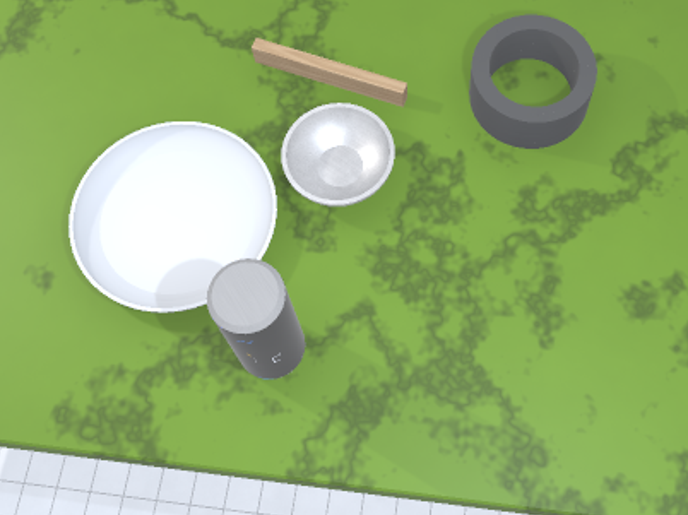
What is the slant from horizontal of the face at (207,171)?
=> 0°
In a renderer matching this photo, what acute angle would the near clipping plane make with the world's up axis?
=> 69°
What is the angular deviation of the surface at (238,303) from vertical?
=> 90°
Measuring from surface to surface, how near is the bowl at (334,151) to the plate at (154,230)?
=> 0.013 meters
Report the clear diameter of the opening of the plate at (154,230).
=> 0.163 meters
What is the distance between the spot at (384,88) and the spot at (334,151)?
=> 0.069 meters
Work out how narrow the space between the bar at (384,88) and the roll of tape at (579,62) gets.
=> 0.055 meters
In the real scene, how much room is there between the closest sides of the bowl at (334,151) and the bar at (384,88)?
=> 0.026 meters
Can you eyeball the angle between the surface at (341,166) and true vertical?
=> 90°
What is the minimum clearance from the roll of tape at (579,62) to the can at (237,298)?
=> 0.233 meters
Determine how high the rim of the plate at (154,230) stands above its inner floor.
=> 0.017 meters
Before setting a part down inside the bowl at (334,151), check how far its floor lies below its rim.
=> 0.025 meters
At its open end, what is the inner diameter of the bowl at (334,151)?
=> 0.086 meters
